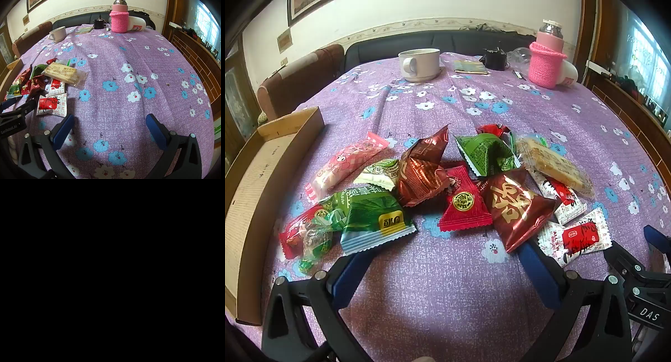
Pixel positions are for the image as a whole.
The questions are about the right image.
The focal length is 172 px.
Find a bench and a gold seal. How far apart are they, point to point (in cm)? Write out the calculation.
Bench: pixel (448, 279), depth ~ 10.0 cm
Gold seal: pixel (465, 206), depth ~ 10.6 cm
Gap across the image ~ 4.8 cm
Depth gap = 10.6 - 10.0 = 0.6 cm
Total distance = sqrt(gap across the image**2 + depth gap**2) = sqrt(4.8**2 + 0.6**2) = 4.8 cm
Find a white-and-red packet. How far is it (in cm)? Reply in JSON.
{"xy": [576, 237], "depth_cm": 9.4}
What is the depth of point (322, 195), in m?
0.133
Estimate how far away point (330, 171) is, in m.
0.133
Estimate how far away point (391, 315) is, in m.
0.084
